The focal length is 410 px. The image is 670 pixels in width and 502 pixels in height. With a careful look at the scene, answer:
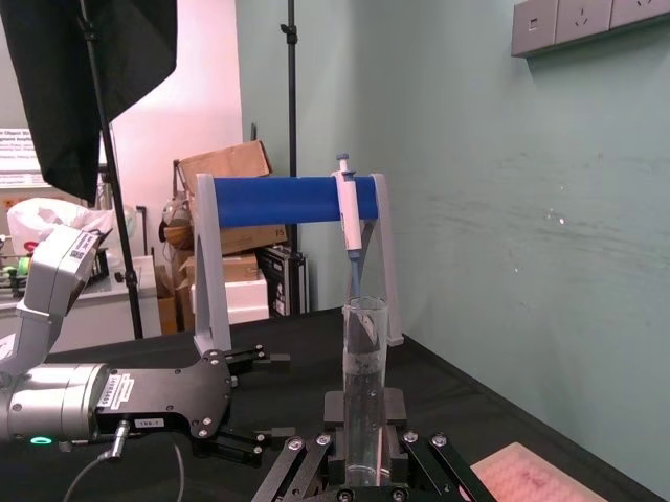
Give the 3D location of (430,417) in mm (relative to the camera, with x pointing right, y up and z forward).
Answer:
(109, -191, 488)

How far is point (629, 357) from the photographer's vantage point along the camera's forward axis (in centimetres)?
65.7

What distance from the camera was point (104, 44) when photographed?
3.336ft

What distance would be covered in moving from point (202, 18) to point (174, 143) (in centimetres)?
72.5

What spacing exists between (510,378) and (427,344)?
0.902 ft

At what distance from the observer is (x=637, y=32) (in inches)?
23.59

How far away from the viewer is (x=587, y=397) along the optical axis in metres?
0.73

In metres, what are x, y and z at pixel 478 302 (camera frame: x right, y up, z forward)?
(0.320, -0.104, 0.943)

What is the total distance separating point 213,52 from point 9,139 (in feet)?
3.91

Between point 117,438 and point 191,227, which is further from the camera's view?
point 191,227

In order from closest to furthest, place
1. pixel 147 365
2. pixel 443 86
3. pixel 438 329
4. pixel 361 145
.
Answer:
pixel 147 365
pixel 443 86
pixel 438 329
pixel 361 145

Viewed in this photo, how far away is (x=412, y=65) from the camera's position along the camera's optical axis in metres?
1.05

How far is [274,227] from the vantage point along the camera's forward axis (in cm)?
185.9

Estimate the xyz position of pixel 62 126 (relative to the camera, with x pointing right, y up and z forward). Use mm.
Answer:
(-635, 302, 936)

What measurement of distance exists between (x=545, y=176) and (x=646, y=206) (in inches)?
7.05

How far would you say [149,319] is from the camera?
3.831ft

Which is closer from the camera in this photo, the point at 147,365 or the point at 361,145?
the point at 147,365

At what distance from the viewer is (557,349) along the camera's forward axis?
77.3 cm

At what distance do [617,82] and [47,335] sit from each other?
0.79 m

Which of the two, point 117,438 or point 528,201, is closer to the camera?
point 117,438

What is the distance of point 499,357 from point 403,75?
750mm

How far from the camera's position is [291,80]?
43.27 inches

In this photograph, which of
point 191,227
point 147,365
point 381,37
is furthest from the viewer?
point 191,227
